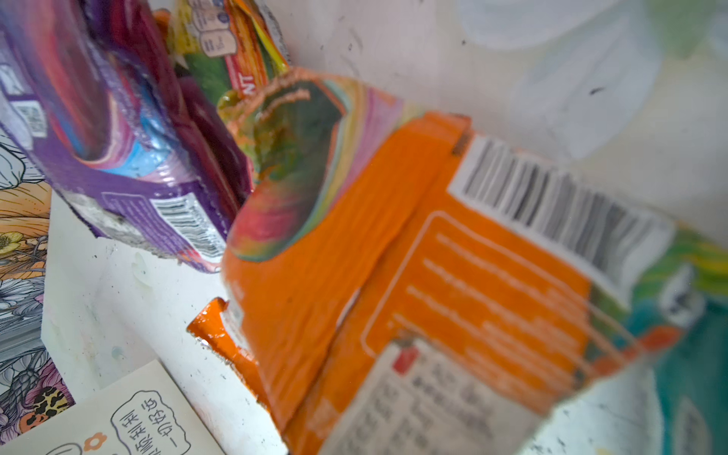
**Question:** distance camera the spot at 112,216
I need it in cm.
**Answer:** 10.7 centimetres.

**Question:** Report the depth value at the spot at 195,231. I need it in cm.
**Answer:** 10.0 centimetres.

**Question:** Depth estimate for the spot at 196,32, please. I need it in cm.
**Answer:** 8.8 centimetres.

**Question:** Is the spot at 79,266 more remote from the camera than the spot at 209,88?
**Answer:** Yes.

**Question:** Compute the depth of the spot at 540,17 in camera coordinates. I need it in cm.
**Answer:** 7.9 centimetres.

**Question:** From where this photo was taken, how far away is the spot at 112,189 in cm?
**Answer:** 9.5 centimetres.

